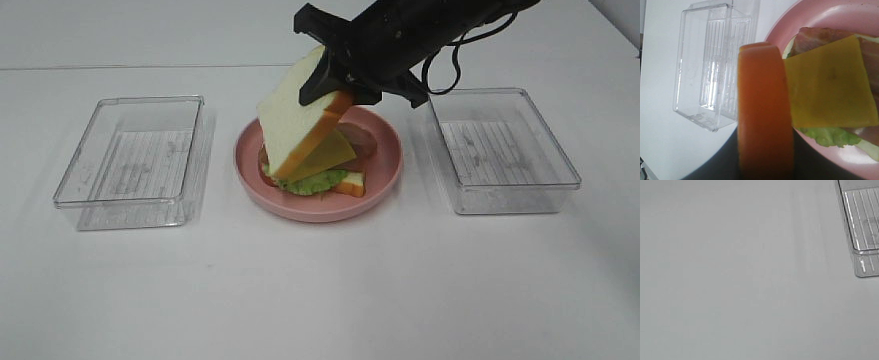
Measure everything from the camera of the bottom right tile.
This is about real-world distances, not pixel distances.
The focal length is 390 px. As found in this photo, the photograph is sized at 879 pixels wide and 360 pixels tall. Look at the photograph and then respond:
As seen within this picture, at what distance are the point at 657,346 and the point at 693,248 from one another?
0.497 ft

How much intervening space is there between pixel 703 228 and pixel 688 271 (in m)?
0.083

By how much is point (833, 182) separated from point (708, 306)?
0.918 feet

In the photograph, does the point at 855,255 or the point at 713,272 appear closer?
the point at 855,255

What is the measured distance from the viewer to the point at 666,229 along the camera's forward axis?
1.883 ft

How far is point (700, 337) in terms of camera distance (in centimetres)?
43.8

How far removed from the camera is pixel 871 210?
0.546m

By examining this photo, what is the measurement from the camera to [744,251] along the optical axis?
521mm

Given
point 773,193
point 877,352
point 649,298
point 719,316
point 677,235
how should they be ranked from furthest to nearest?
point 773,193, point 677,235, point 649,298, point 719,316, point 877,352

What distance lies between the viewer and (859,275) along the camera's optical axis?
1.525 feet

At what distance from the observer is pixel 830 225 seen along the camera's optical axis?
0.535 meters

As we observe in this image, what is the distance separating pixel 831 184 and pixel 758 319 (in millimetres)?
267

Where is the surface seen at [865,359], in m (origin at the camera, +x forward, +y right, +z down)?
(0.387, 0.108, 0.091)

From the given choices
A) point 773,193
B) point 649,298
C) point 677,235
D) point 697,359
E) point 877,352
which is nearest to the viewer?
point 877,352

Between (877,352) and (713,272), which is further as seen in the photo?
(713,272)

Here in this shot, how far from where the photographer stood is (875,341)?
1.309ft

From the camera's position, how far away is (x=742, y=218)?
22.38 inches

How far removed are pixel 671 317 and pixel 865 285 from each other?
0.747ft

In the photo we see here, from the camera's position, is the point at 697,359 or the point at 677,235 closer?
the point at 697,359

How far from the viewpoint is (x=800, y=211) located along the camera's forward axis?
56.3cm

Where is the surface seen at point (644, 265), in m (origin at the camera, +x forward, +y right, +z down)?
(0.529, -0.146, -0.005)

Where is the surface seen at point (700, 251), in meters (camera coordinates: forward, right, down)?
(0.534, -0.078, -0.024)

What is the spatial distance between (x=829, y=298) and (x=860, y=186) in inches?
8.56
